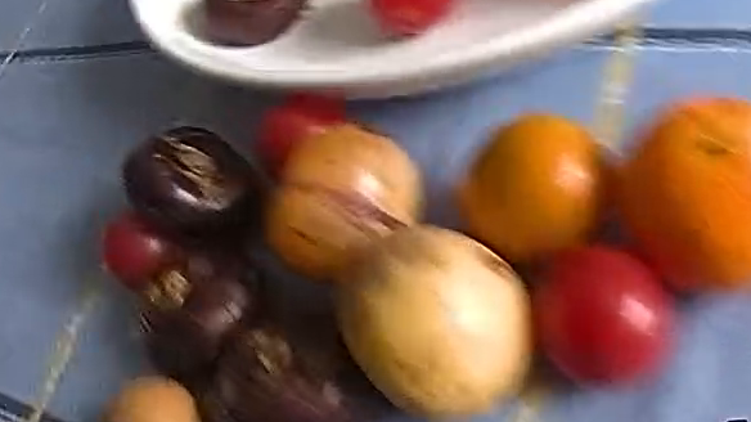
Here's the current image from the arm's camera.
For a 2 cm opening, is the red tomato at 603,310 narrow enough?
no
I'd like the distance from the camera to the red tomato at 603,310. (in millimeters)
167 mm
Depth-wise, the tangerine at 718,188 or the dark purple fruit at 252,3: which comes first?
the tangerine
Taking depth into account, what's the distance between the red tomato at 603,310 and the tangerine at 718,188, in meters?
0.036 m
